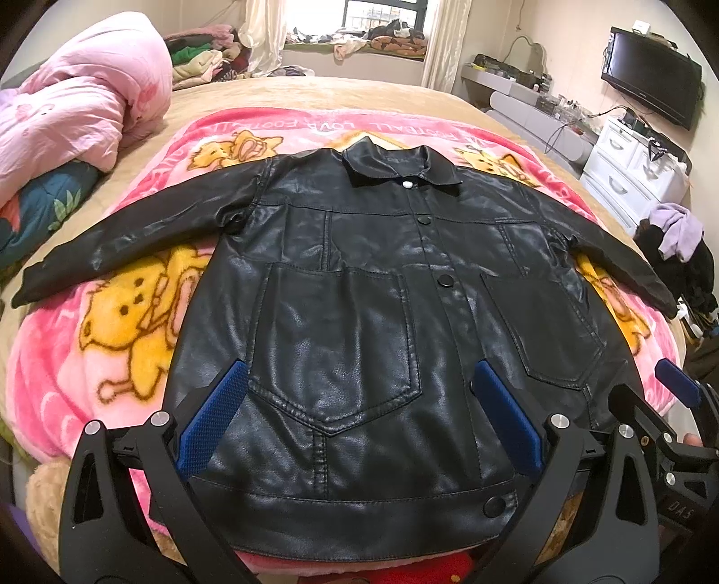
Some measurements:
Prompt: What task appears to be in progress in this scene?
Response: A garment appears to be laid out flat for folding.

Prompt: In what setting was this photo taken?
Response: The photo was taken in a cluttered bedroom.

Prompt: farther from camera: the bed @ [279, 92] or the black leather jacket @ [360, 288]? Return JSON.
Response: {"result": "bed"}

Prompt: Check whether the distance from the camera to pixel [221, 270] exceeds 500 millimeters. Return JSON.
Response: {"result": false}

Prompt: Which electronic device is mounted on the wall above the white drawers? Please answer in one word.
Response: Television

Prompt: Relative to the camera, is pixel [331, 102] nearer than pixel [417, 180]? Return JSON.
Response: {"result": false}

